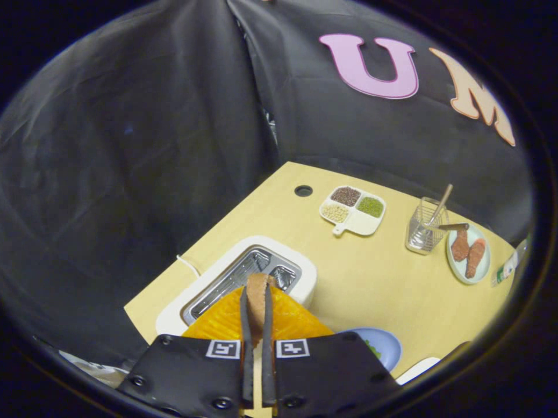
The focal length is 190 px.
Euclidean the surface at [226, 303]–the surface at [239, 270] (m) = 0.124
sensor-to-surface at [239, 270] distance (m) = 0.230
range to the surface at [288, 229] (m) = 0.483
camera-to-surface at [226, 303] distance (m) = 0.108
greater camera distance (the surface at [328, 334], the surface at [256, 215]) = surface at [256, 215]
